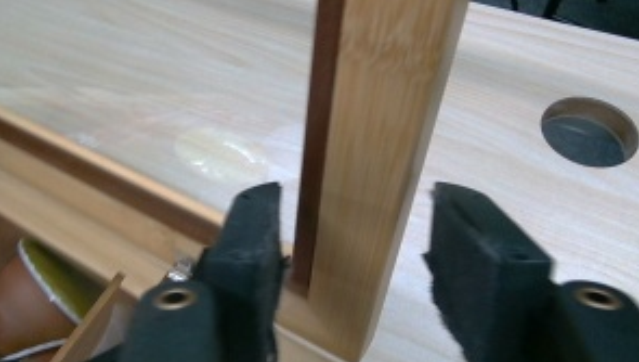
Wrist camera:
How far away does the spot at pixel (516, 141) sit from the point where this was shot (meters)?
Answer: about 0.259 meters
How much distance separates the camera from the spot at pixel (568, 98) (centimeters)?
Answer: about 27.4 centimeters
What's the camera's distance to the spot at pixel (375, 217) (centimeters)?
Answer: about 10.1 centimeters
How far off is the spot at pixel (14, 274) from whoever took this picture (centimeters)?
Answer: about 17.2 centimeters
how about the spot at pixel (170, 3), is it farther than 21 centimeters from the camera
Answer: yes
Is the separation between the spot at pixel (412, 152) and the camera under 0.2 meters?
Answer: yes
